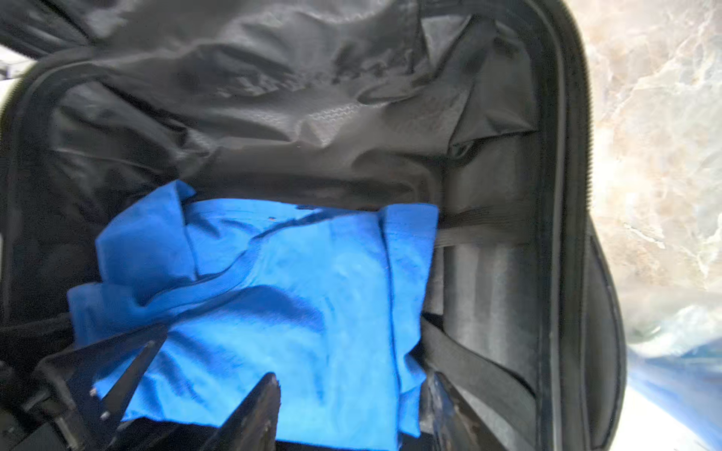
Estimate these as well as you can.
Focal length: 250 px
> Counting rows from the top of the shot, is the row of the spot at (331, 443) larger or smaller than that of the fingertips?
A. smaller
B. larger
B. larger
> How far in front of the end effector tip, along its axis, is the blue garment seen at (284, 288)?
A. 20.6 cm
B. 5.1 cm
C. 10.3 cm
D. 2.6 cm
C. 10.3 cm
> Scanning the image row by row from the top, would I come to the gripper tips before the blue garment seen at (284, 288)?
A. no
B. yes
A. no
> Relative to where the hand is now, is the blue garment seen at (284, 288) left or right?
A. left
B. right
A. left
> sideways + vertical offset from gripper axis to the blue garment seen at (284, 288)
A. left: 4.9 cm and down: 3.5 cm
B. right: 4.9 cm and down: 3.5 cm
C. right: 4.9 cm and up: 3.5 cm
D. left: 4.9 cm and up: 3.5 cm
A. left: 4.9 cm and down: 3.5 cm
